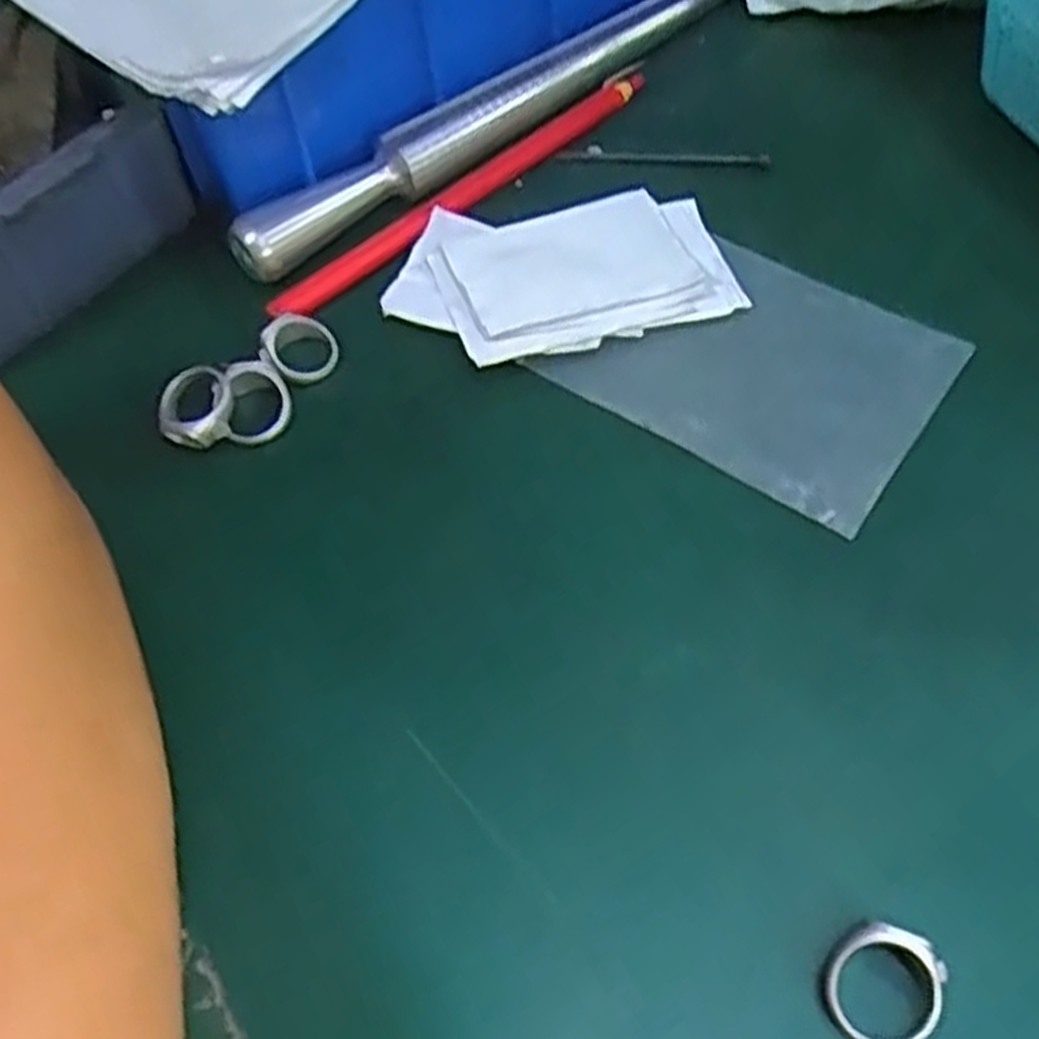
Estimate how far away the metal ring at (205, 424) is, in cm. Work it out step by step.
Opposite edges: (196, 365), (196, 449)
Physical size across the line of sight ≈ 2.5 cm
Apparent size = 449 - 365 = 84 px
Focal length ≈ 1050 px
Depth = focal length * physical size / apparent size = 1050 * 2.5 / 84 = 31.2 cm
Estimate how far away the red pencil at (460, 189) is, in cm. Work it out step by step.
Opposite edges: (273, 317), (643, 78)
Physical size across the line of sight ≈ 15.0 cm
Apparent size = sqrt((643 - 273)^2 + (317 - 78)^2) = 440 px
Depth = focal length * physical size / apparent size = 1050 * 15.0 / 440 = 35.8 cm
